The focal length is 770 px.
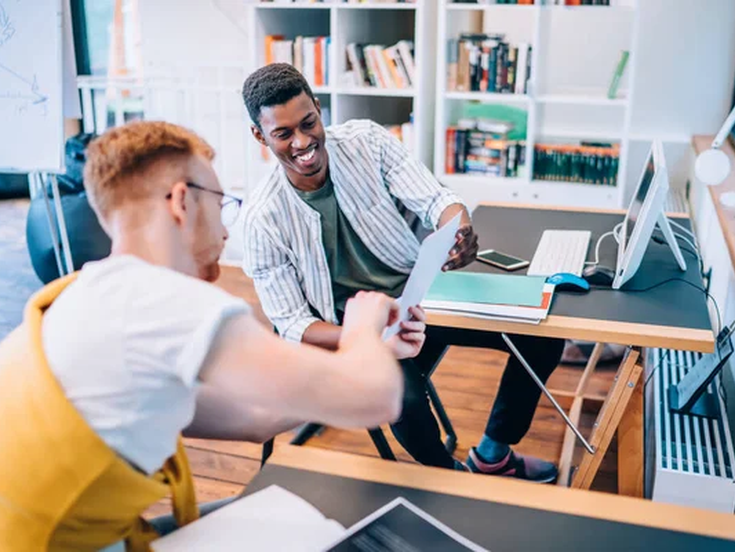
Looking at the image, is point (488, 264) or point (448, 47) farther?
point (448, 47)

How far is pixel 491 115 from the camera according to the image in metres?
4.25

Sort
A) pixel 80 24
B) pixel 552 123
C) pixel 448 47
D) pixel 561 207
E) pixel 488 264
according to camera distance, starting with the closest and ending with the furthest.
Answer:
pixel 488 264 → pixel 561 207 → pixel 448 47 → pixel 552 123 → pixel 80 24

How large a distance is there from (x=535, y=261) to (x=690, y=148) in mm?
2427

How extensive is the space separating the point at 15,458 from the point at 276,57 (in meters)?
3.27

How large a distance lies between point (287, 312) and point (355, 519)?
3.00ft

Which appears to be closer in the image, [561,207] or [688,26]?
[561,207]

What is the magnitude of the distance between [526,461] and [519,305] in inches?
30.2

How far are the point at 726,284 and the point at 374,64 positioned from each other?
2.06m

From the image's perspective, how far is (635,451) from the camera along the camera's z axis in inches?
82.2

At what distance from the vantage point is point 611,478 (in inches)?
92.2

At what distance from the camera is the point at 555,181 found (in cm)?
374

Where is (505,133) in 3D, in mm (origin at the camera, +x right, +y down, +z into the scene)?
(686, -710, 3801)

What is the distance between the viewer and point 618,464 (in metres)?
2.31

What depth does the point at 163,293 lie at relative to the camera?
841 millimetres

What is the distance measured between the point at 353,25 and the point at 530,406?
2.37 meters

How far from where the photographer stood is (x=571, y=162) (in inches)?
146

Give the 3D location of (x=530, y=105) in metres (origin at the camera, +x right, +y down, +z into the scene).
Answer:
(0.77, -0.80, 3.61)

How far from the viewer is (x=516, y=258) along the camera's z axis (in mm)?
2052

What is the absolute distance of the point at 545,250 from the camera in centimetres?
210

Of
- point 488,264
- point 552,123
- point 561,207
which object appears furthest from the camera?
point 552,123

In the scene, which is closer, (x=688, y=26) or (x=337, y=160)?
(x=337, y=160)

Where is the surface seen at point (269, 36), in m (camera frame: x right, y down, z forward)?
(-0.49, -1.20, 3.85)
